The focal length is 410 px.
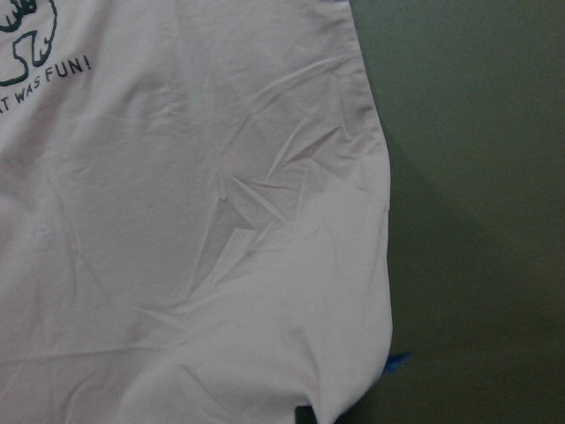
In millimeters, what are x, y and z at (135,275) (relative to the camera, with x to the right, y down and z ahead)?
(-106, 46, 291)

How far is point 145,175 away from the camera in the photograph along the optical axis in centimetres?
29.0

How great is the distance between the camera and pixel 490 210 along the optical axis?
255 millimetres

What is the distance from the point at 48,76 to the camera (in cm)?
29.9

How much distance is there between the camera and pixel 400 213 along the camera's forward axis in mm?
264

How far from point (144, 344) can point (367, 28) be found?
0.26 meters

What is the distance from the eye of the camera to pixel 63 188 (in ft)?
0.98

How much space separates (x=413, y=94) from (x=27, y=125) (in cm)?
27.7

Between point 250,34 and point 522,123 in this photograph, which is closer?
point 522,123

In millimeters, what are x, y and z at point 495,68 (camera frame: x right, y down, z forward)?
(131, -88, 252)

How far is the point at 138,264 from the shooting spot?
29.1 cm

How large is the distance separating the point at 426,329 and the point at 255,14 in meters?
0.24

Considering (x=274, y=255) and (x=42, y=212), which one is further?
(x=42, y=212)

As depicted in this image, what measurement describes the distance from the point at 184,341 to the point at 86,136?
0.16m

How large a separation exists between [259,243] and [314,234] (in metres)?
0.04

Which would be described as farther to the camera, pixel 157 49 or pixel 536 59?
pixel 157 49

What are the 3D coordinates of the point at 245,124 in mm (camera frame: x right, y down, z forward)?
(-25, -58, 275)

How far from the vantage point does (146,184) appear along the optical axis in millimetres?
290

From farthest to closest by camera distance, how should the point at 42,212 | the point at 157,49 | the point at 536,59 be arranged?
1. the point at 42,212
2. the point at 157,49
3. the point at 536,59

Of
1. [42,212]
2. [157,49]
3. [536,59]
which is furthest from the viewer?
[42,212]

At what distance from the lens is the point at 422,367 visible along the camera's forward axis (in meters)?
0.26

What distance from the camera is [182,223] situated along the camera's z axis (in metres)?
0.29

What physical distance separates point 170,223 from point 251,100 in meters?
0.10
